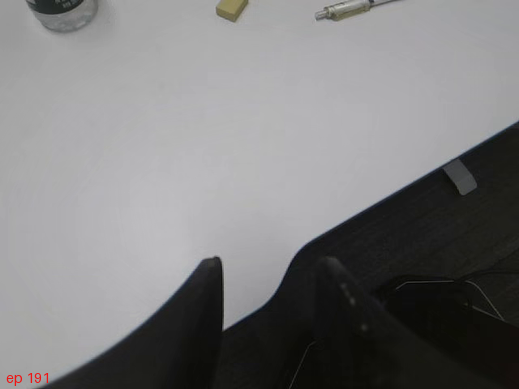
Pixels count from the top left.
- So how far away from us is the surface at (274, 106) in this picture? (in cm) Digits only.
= 37
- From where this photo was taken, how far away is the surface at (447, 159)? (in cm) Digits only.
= 35
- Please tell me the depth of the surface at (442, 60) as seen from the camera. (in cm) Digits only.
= 39
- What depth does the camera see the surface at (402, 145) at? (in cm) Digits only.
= 36
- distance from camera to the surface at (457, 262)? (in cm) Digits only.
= 101
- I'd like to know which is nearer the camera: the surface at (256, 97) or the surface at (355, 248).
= surface at (256, 97)
